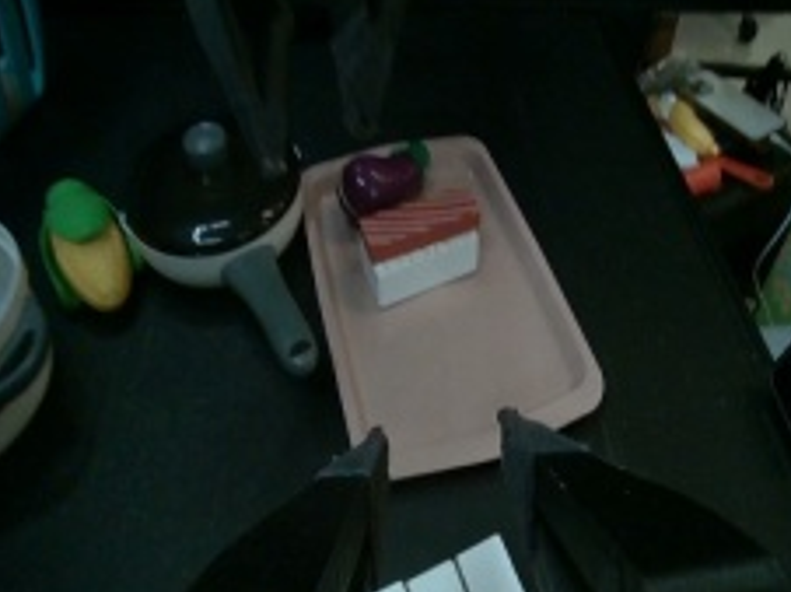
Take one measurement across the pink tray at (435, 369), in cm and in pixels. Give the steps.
True size ≈ 14.3 cm
Edges: (326, 329), (551, 279)
Size in pixels = √((551 − 326)² + (329 − 279)²) = 230 px
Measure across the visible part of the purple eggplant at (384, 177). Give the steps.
True size ≈ 6.5 cm
Edges: (342, 193), (427, 162)
Size in pixels = √((427 − 342)² + (193 − 162)²) = 90 px
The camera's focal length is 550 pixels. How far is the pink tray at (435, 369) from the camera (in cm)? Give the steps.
Depth = focal length × true size / size in pixels = 550 × 14.3 / 230 = 34.2 cm
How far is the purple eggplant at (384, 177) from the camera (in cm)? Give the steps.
Depth = focal length × true size / size in pixels = 550 × 6.5 / 90 = 39.7 cm
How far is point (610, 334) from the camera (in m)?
0.341
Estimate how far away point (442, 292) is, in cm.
35.3
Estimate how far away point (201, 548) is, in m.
0.261
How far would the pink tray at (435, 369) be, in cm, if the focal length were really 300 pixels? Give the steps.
Depth = focal length × true size / size in pixels = 300 × 14.3 / 230 = 18.7 cm
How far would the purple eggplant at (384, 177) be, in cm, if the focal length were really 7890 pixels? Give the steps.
Depth = focal length × true size / size in pixels = 7890 × 6.5 / 90 = 569.8 cm
